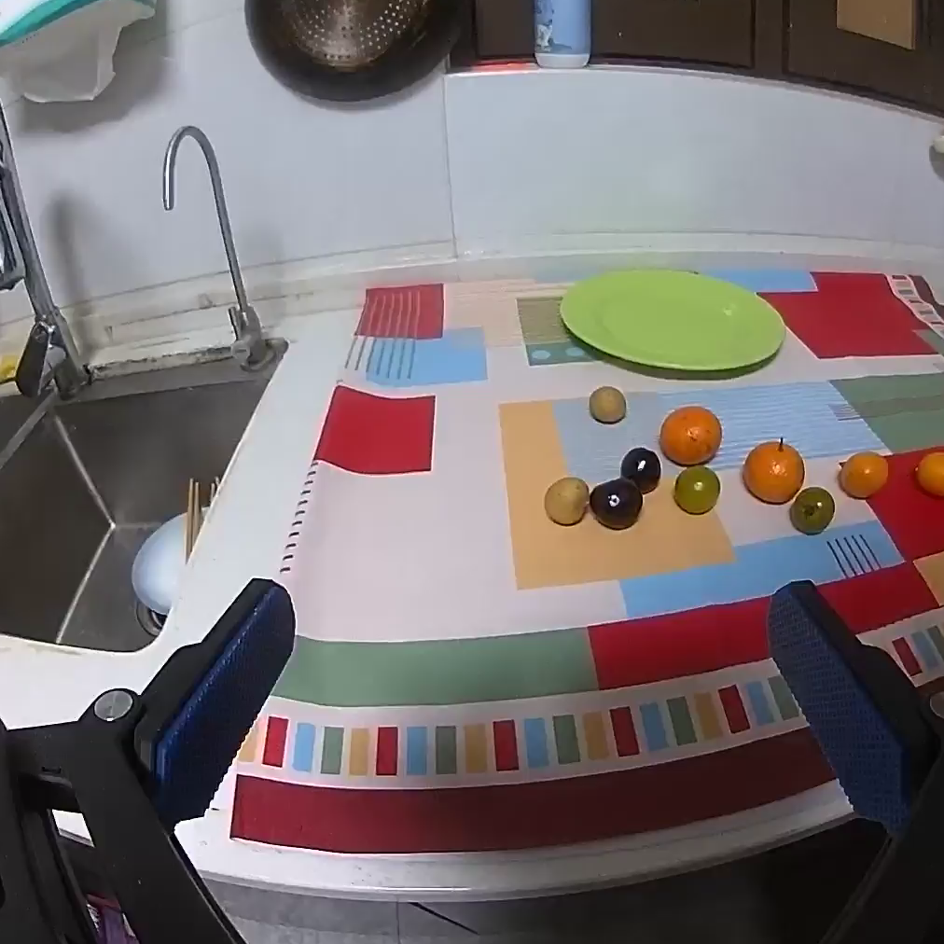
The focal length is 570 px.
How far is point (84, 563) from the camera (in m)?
0.537
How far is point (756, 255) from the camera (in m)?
0.630
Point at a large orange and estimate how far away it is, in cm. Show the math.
Pixel: (689, 434)
Edge pixels: (659, 436), (721, 436)
Size in pixels = 721 - 659 = 62 px
Real size ≈ 4.1 cm
Distance = focal length * real size / size in pixels = 570 * 4.1 / 62 = 37.7 cm
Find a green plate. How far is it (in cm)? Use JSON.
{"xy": [648, 316], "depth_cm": 55.9}
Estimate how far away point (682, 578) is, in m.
0.301
